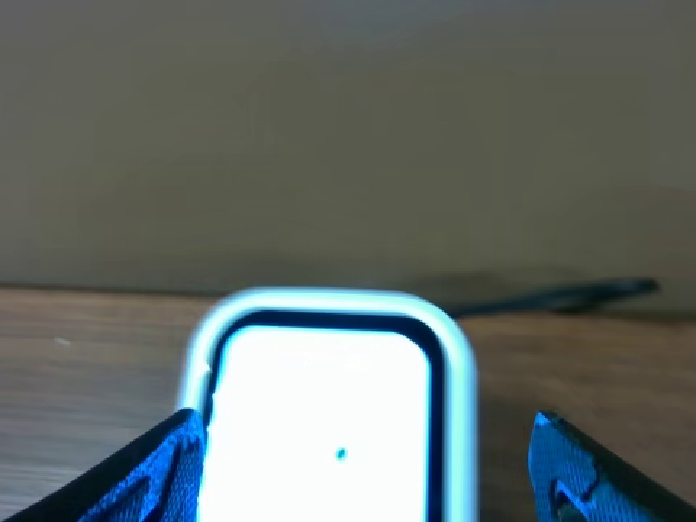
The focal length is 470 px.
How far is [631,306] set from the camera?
0.795 feet

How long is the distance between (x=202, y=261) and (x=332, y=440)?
16.9 cm

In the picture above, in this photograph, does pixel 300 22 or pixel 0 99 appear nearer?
pixel 300 22

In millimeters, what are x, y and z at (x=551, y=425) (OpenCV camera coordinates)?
(36, 29, 82)

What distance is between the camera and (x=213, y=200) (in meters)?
0.24

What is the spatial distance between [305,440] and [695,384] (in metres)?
0.19

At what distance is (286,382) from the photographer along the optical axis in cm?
14.4

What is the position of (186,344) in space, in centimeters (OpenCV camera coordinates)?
(-8.8, 4.5, 25.9)

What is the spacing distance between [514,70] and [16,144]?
22.5 cm

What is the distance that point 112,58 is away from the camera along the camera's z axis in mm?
185

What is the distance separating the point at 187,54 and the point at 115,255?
5.87 inches

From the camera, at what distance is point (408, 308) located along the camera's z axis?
0.15 meters

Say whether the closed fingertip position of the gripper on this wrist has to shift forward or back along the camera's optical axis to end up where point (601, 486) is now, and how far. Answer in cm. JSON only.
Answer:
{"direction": "back", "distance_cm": 3.0}

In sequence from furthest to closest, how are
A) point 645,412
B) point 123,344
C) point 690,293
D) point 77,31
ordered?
1. point 123,344
2. point 690,293
3. point 645,412
4. point 77,31

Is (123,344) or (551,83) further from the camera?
(123,344)

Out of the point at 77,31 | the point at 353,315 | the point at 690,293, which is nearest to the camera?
the point at 353,315

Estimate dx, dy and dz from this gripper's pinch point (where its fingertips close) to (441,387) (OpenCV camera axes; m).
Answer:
(0.024, 0.003, 0.044)

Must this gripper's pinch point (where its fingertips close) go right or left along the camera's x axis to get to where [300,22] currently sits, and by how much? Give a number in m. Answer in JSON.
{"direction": "left", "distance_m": 0.020}

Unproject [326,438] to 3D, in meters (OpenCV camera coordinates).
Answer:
(-0.006, 0.052, 0.137)

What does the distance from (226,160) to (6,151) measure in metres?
0.11

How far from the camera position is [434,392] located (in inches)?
5.45

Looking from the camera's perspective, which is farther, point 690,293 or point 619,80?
point 690,293

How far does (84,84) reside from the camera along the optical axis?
0.20m

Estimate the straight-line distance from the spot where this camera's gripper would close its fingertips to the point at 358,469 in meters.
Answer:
0.04

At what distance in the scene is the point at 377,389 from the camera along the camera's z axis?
140 millimetres

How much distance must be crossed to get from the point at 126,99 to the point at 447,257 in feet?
0.54

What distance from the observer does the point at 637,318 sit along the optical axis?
23.9 centimetres
